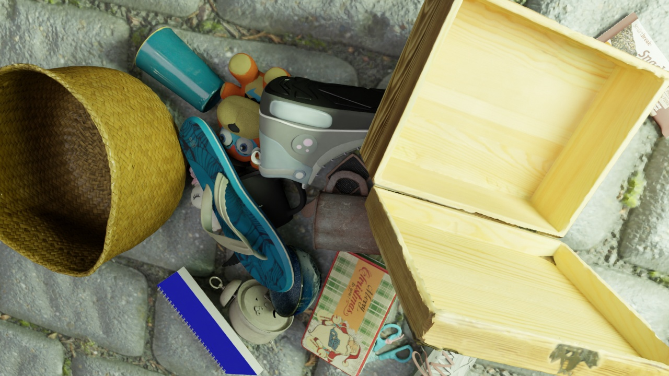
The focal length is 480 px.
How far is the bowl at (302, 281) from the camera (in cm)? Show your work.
Edges: (307, 252), (281, 316)
Actual size across the line of sight: about 11.1 cm
Size in the image = sqrt((307 - 281)^2 + (316 - 252)^2) = 69 px
Depth = focal length * actual size / size in the image = 480 * 11.1 / 69 = 77.2 cm
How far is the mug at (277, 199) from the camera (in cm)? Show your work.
Edges: (249, 173), (288, 222)
Actual size across the line of sight: about 9.8 cm
Size in the image = sqrt((288 - 249)^2 + (222 - 173)^2) = 63 px
Depth = focal length * actual size / size in the image = 480 * 9.8 / 63 = 74.7 cm
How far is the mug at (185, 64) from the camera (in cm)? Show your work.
Edges: (145, 39), (213, 106)
Actual size across the line of sight: about 14.7 cm
Size in the image = sqrt((213 - 145)^2 + (106 - 39)^2) = 95 px
Depth = focal length * actual size / size in the image = 480 * 14.7 / 95 = 74.3 cm
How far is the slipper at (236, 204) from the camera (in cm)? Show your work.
Edges: (182, 124), (287, 291)
Actual size across the line of sight: about 29.0 cm
Size in the image = sqrt((287 - 182)^2 + (291 - 124)^2) = 197 px
Depth = focal length * actual size / size in the image = 480 * 29.0 / 197 = 70.7 cm
